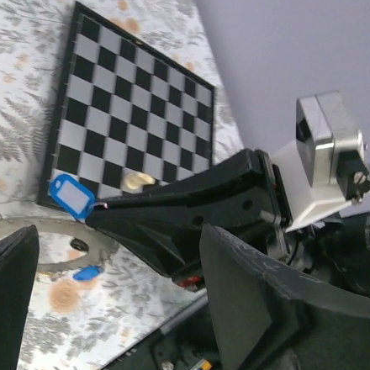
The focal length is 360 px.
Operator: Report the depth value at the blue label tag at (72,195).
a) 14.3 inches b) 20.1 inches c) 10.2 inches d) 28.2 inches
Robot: c
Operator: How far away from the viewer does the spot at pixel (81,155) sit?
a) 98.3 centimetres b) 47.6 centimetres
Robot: b
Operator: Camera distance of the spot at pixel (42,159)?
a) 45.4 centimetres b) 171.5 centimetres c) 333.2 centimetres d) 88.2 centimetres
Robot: a
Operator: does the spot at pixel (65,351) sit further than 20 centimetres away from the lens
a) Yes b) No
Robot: a
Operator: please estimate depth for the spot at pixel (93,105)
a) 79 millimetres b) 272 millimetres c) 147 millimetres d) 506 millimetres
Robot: d
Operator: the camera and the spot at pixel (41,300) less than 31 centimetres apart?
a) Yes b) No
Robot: b
